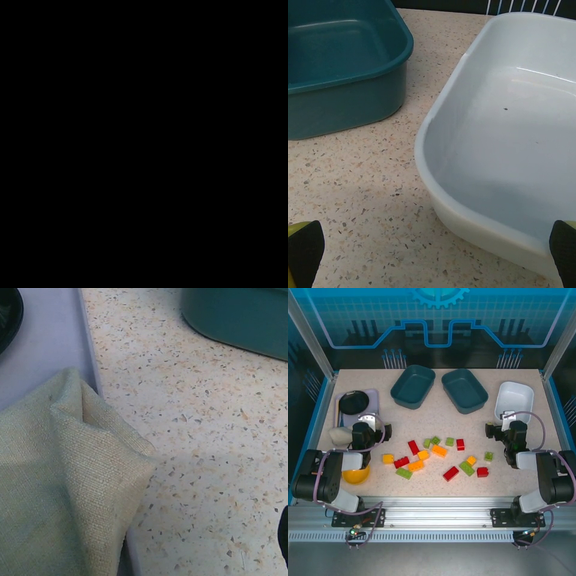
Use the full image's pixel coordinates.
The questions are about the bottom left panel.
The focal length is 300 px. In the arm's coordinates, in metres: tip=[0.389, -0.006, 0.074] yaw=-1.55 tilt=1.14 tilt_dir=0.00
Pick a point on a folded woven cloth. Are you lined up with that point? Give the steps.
Folded woven cloth: at (36, 481)
Where the gripper would land if lowered vertically: (127, 560)
Error right in the picture ≈ -0.043 m
Error up in the picture ≈ 0.029 m
Picture right, in the arm's axes = (cos(yaw), sin(yaw)) = (cos(-1.55), sin(-1.55)) = (0.021, -1.000)
Picture up, in the arm's axes = (-sin(yaw), cos(yaw)) = (1.000, 0.021)
Move = error right * picture right + error up * picture up = -0.043 * (0.021, -1.000) + 0.029 * (1.000, 0.021) = (0.028, 0.044) m
Target = tip + move = (0.389, -0.006) + (0.028, 0.044) = (0.417, 0.038) m
Length of the move = sqrt(0.028^2 + 0.044^2) = 0.052 m
Lined up (within 0.02 m)? 0.052 >= 0.02, so no
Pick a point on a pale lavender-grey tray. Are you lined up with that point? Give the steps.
Pale lavender-grey tray: at (47, 318)
Where the gripper would land if lowered vertically: (127, 560)
Error right in the picture ≈ -0.068 m
Error up in the picture ≈ 0.177 m
Picture right, in the arm's axes = (cos(yaw), sin(yaw)) = (cos(-1.55), sin(-1.55)) = (0.021, -1.000)
Picture up, in the arm's axes = (-sin(yaw), cos(yaw)) = (1.000, 0.021)
Move = error right * picture right + error up * picture up = -0.068 * (0.021, -1.000) + 0.177 * (1.000, 0.021) = (0.176, 0.072) m
Target = tip + move = (0.389, -0.006) + (0.176, 0.072) = (0.565, 0.066) m
Length of the move = sqrt(0.176^2 + 0.072^2) = 0.190 m
Lined up (within 0.02 m)? 0.190 >= 0.02, so no
